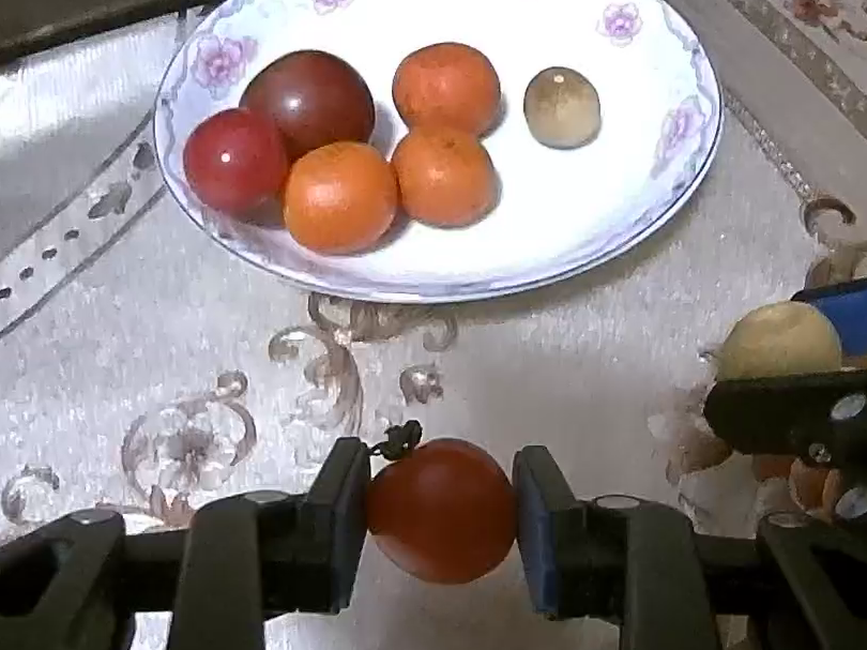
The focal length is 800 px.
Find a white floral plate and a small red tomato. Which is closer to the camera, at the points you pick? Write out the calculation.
White floral plate: pixel (533, 4), depth ≈ 29.9 cm
Small red tomato: pixel (236, 154), depth ≈ 20.6 cm
Compare the depths: 20.6 < 29.9
Answer: small red tomato
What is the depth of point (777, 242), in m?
0.244
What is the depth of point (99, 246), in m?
0.250
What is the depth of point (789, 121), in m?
0.280
